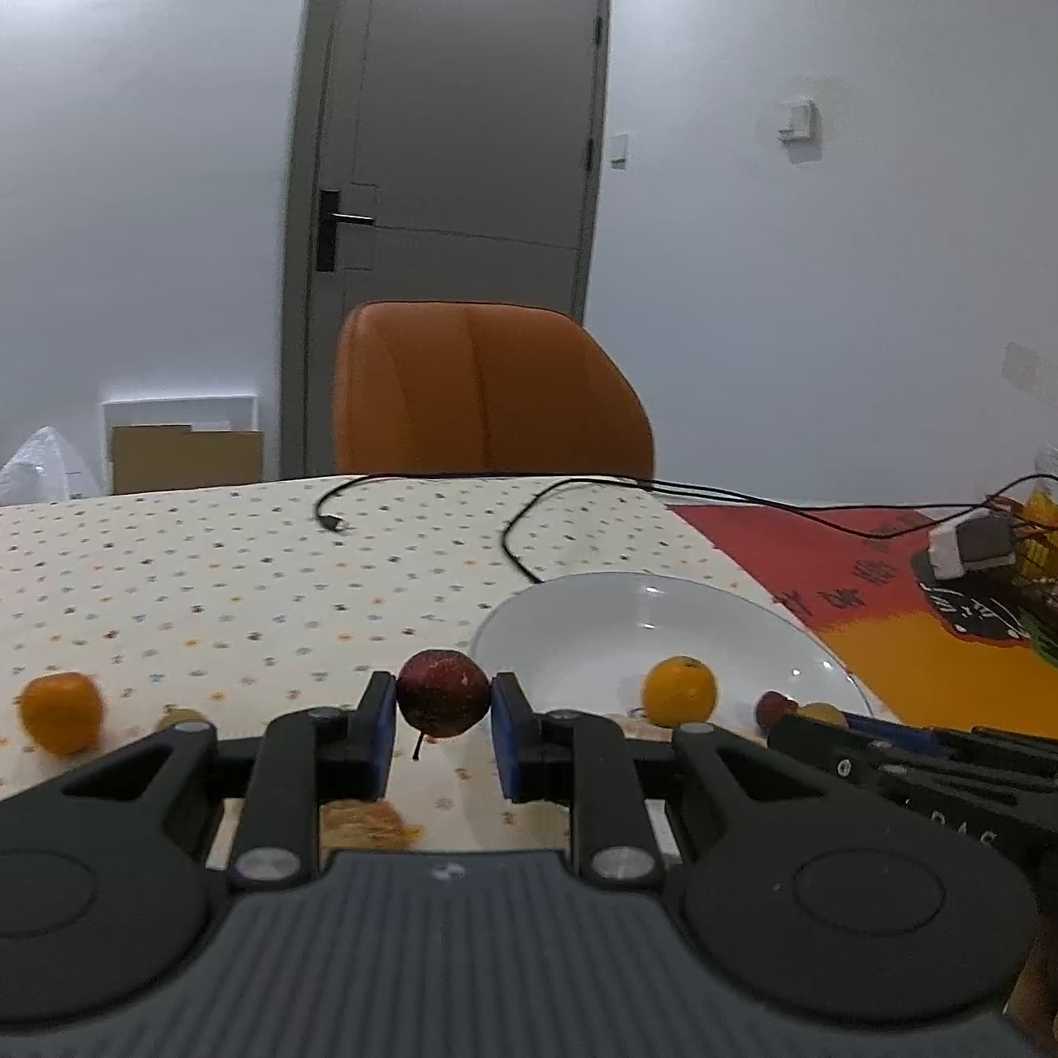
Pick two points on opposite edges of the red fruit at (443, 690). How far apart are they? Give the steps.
Real span ≈ 2.3 cm
Opposite edges: (443, 649), (443, 737)
Apparent span = 737 − 649 = 88 px
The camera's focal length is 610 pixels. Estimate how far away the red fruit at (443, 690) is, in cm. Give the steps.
Distance = focal length × real span ÷ apparent span = 610 × 2.3 ÷ 88 = 15.9 cm
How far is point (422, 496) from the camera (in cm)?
53.3
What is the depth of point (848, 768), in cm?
13.1
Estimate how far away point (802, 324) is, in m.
0.92
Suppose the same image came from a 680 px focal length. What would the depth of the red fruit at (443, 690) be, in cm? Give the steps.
Distance = focal length × real span ÷ apparent span = 680 × 2.3 ÷ 88 = 17.8 cm
